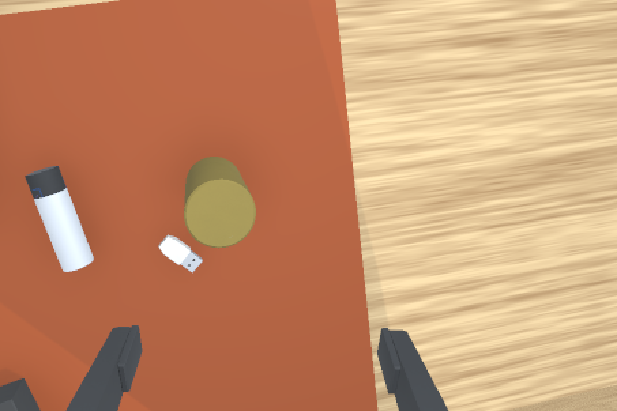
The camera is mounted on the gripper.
How far forward is the cylinder located at (217, 203), measured from the fingertips along where the gripper points?

about 4.6 inches

Where does the USB stick located at (180, 253) sit, left or right, with respect to the gripper?

left

What is the lateral distance, with direction, from the gripper tips to the cylinder located at (217, 203)?

1.0 inches left

How far in front of the tool tip does the battery located at (60, 218) sit along the gripper's axis, ignoring sideways offset?

about 5.9 inches

